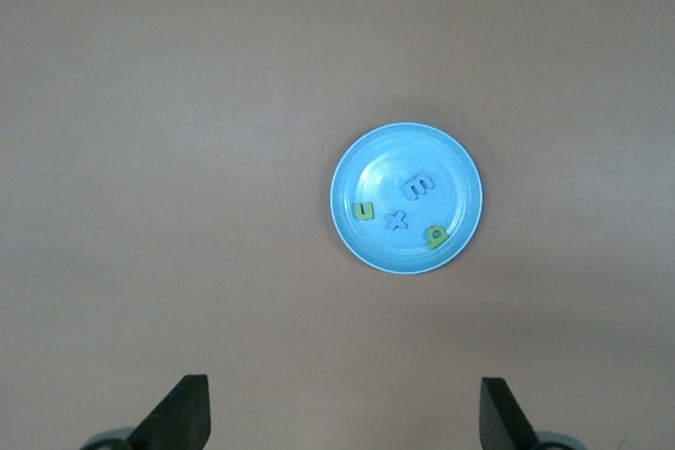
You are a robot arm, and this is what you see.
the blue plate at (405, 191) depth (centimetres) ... 62.2
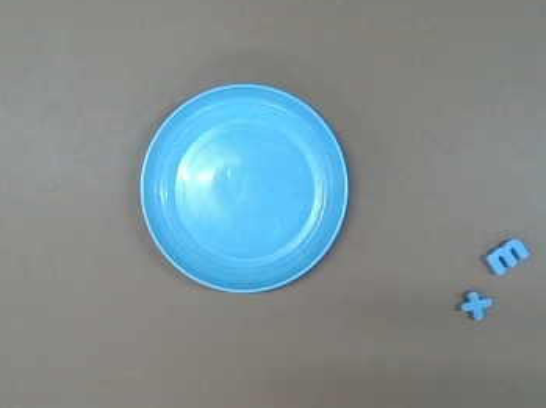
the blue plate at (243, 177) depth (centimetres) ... 59.8
